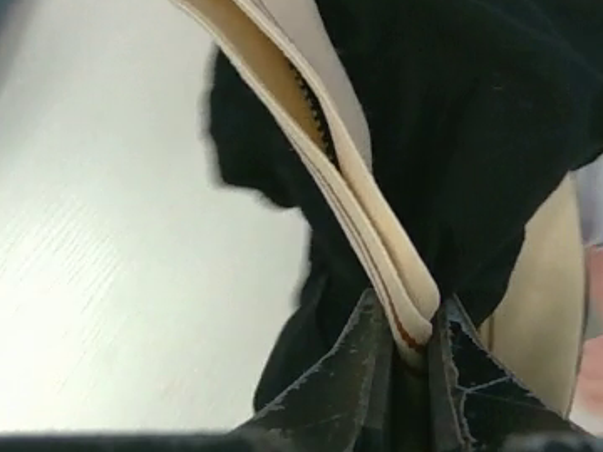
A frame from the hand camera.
Does the point at 315,37 lie farther from the camera than the point at 30,419? Answer: No
Distance, the point at 481,32 to the point at 30,419? [centimetres] Answer: 36.3
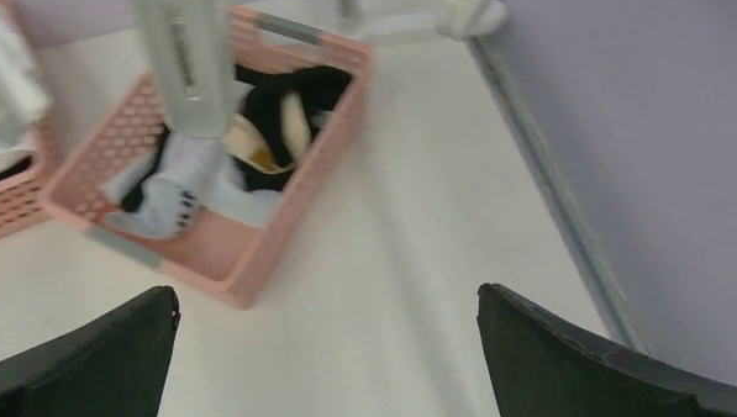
Does the point at 390,93 lie farther from the camera than the point at 367,301? Answer: Yes
Distance, the point at 621,307 to the point at 390,93? [centimetres] Answer: 32.3
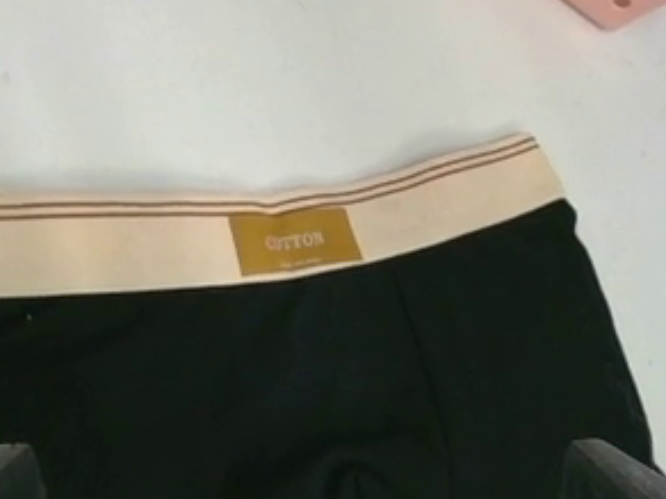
Does the point at 539,349 lie farther from the camera than the point at 662,153? Answer: No
Distance, the point at 539,349 to the point at 92,69? [centimetres] Answer: 21.6
